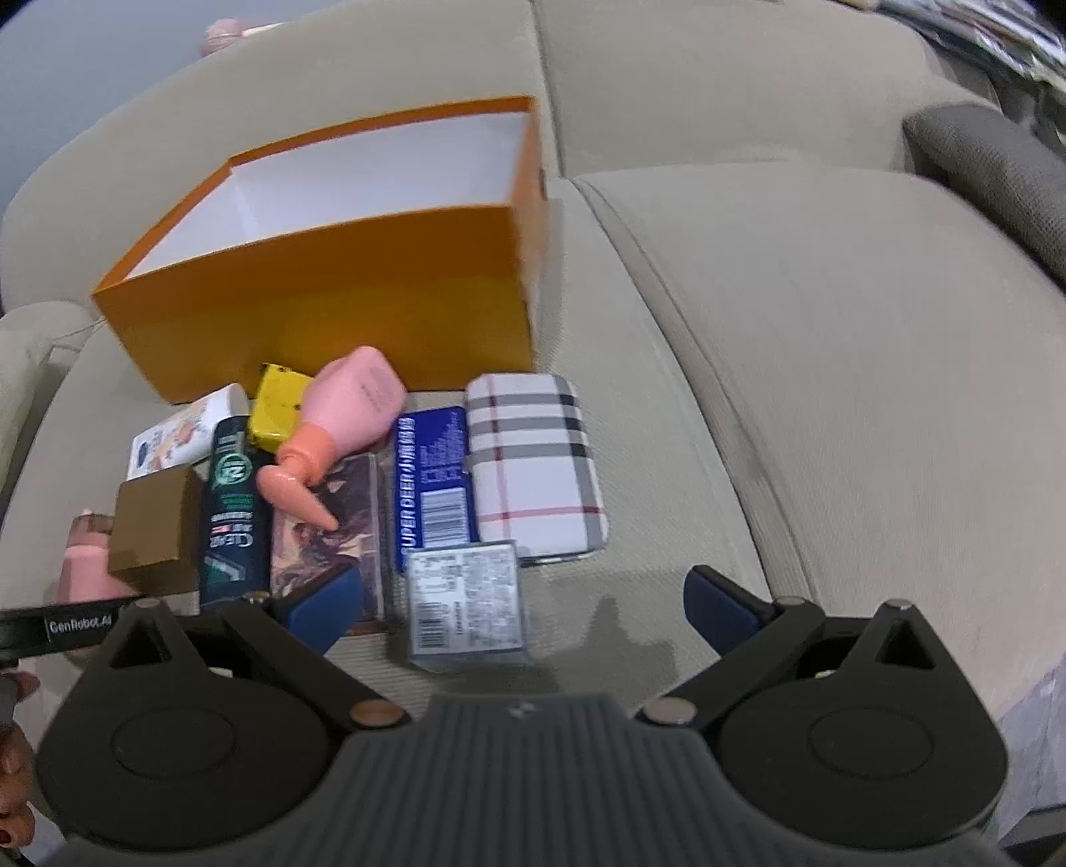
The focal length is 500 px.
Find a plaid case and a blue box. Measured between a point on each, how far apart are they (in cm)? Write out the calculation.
Plaid case: at (531, 465), depth: about 23.4 cm
Blue box: at (431, 489), depth: about 24.0 cm
Difference in the image plane: about 5.0 cm
Depth difference = 24.0 - 23.4 = 0.6 cm
Distance = sqrt(difference in the image plane^2 + depth difference^2) = sqrt(5.0^2 + 0.6^2) = 5.0 cm
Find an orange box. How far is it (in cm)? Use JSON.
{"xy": [398, 233], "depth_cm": 20.4}
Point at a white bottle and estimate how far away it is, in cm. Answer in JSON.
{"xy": [175, 441], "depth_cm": 26.6}
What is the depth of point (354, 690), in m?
0.06
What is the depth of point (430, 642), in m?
0.17
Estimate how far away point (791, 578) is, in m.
0.22
